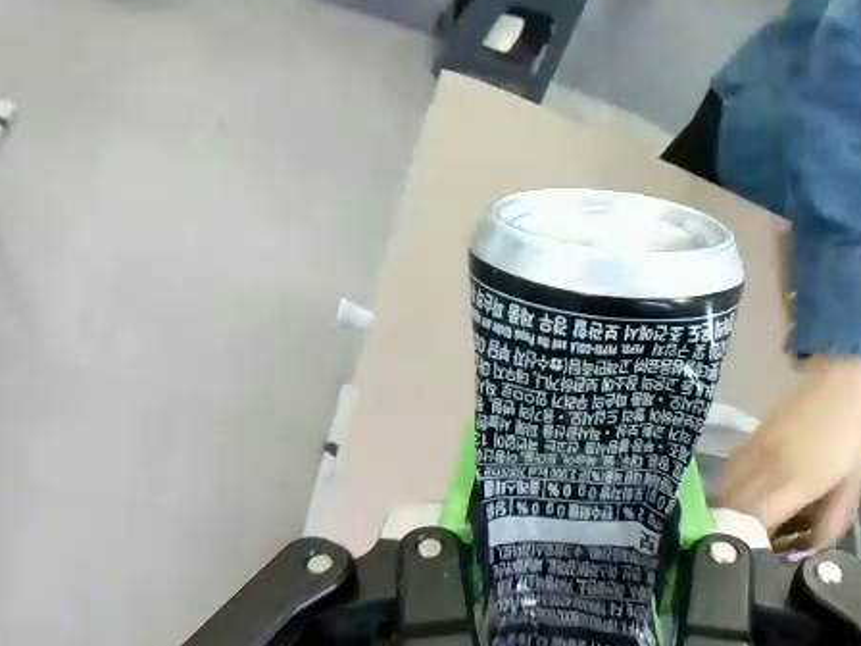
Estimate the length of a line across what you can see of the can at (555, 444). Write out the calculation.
Real size ≈ 3.5 cm
Opposite edges: (475, 444), (694, 444)
Size in pixels = 694 - 475 = 219 px
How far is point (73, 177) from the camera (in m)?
1.326
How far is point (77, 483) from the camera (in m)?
1.089
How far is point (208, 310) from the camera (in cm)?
134.5
